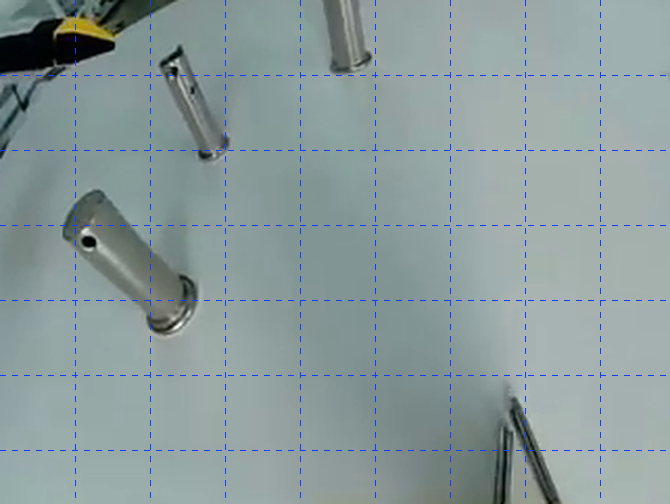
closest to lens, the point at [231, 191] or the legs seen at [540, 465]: legs seen at [540, 465]
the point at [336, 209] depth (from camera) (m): 0.19
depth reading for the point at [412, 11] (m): 0.30
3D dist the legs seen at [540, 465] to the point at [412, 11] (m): 0.31
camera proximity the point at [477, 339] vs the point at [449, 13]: point at [477, 339]
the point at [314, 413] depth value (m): 0.14
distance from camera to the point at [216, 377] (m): 0.16
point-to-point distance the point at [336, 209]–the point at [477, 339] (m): 0.08
